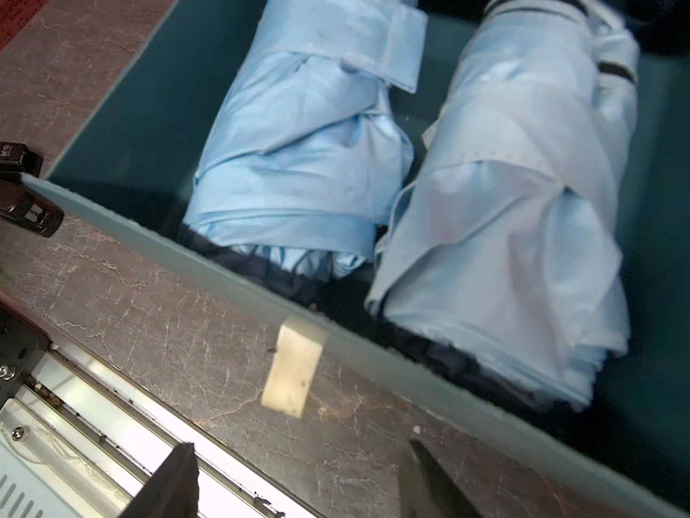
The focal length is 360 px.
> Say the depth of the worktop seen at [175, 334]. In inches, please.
11.4 in
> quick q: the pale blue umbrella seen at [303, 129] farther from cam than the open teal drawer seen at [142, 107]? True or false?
false
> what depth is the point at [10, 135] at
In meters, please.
0.380 m
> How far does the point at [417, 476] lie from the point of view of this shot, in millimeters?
84 mm
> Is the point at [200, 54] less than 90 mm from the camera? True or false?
false
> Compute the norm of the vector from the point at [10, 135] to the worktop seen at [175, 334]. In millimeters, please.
339 mm
